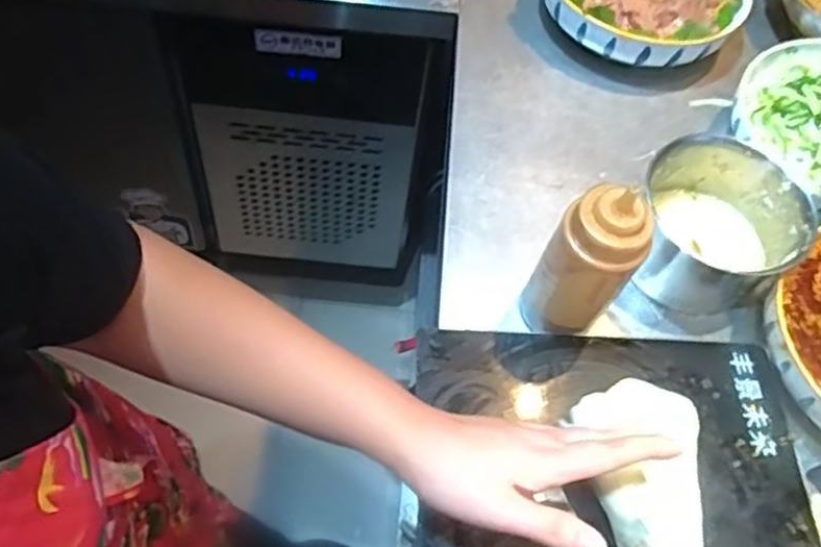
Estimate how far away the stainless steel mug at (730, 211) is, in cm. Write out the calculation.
Edges: (654, 224), (817, 224)
True size ≈ 14.7 cm
Size in the image = 817 - 654 = 163 px
Focal length ≈ 750 px
Distance from the camera = focal length × true size / size in the image = 750 × 14.7 / 163 = 67.6 cm
